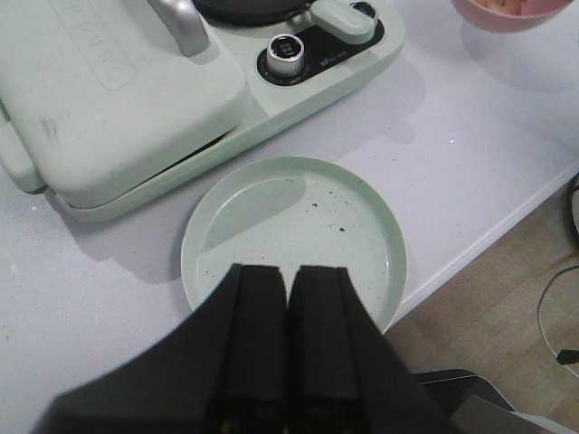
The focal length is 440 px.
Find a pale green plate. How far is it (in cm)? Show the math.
Position in the image: (298, 227)
Edge pixels: (187, 226), (405, 251)
Span in pixels = sqrt((405 - 187)^2 + (251 - 226)^2) = 219 px
True span: about 18.4 cm
Depth = focal length * true span / span in pixels = 440 * 18.4 / 219 = 37.0 cm
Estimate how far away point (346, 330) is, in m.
0.087
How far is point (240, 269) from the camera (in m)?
0.110
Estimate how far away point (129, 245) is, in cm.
38.0
